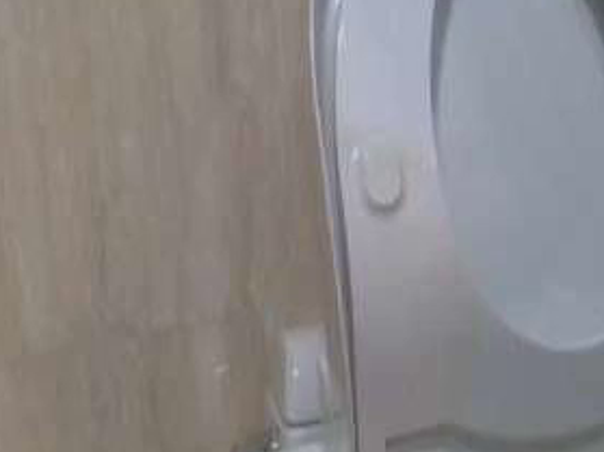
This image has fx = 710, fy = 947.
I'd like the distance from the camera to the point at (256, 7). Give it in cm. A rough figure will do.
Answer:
roughly 92cm
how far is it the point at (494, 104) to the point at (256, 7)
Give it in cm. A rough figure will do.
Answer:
roughly 36cm
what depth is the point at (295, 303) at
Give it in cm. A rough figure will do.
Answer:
roughly 93cm
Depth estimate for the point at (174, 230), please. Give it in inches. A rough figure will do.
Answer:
roughly 35in
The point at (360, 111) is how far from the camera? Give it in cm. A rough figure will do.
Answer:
roughly 60cm
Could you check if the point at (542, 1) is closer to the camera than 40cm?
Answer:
no
